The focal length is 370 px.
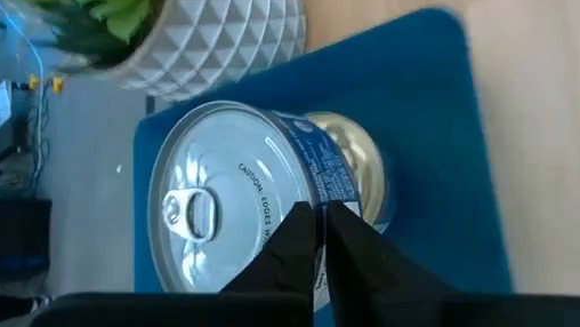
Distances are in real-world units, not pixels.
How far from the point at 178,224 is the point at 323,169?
56 millimetres

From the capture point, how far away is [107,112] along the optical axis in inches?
88.73

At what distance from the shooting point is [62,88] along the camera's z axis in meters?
2.702

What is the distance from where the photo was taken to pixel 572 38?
0.208 metres

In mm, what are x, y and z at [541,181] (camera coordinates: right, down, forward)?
(140, 10, 210)

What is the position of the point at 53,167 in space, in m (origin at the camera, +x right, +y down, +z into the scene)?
(-1.757, 0.030, 2.649)

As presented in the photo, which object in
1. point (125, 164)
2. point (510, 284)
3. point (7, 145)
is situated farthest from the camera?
point (7, 145)

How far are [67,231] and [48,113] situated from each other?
101.3 cm

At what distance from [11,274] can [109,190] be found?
1.011 m

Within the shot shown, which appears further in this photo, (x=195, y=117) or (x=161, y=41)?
(x=161, y=41)

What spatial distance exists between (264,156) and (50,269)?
2.998m

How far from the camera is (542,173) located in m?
0.210

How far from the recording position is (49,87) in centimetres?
282.9

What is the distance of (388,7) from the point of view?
10.70 inches

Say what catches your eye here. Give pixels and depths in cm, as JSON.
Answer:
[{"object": "blue label", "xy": [324, 162], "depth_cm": 11.2}]

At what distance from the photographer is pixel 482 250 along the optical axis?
0.728 feet

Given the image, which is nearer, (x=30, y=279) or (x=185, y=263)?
(x=185, y=263)

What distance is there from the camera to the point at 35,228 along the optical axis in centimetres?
256.1
